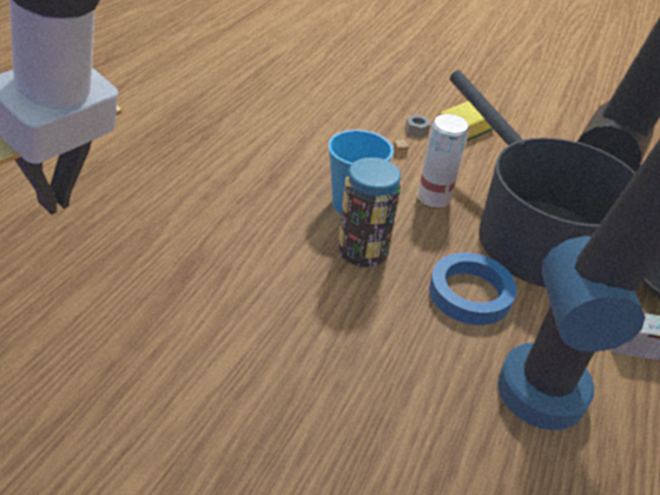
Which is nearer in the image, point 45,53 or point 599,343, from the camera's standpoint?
point 45,53

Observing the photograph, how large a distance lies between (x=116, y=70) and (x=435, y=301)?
77.8 cm

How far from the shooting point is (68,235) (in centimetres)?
86.8

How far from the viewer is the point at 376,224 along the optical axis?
2.657 feet

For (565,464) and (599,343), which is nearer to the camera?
(599,343)

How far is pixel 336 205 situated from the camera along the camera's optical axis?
3.094 feet

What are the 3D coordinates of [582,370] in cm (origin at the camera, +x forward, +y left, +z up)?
(66.5, -26.1, -12.7)

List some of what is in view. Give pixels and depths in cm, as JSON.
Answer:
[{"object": "pot", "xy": [545, 185], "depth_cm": 98.3}, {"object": "can", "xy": [442, 160], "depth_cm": 91.6}]

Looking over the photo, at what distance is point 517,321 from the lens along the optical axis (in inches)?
32.07

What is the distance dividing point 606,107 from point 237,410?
2.276ft

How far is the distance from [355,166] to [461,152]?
7.65 inches

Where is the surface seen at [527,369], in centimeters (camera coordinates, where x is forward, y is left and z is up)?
(69.9, -21.5, -13.3)

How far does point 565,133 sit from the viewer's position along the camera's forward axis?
1173mm

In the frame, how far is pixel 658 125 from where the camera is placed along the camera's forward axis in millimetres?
1224

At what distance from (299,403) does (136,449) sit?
0.566 feet

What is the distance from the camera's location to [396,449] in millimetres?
665

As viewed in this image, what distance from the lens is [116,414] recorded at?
0.671m

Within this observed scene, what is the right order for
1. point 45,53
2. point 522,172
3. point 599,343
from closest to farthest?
point 45,53 < point 599,343 < point 522,172
